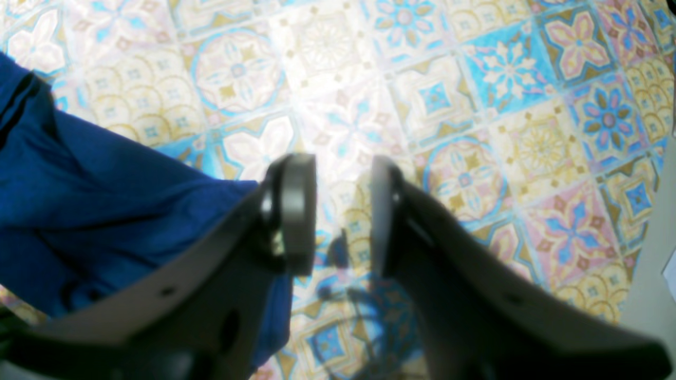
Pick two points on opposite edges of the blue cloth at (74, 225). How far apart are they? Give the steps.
Real size ≈ 15.6 cm
Endpoints: (34, 305), (120, 136)
Apparent size = √((120 − 34)² + (305 − 136)²) = 190 px
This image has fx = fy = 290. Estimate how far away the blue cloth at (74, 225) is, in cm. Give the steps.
Distance from the camera = focal length × real size ÷ apparent size = 290 × 15.6 ÷ 190 = 23.8 cm
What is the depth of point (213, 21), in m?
0.283
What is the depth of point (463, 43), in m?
0.313
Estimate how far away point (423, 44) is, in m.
0.307
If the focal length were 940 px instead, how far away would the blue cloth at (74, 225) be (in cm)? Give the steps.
Distance from the camera = focal length × real size ÷ apparent size = 940 × 15.6 ÷ 190 = 77.2 cm
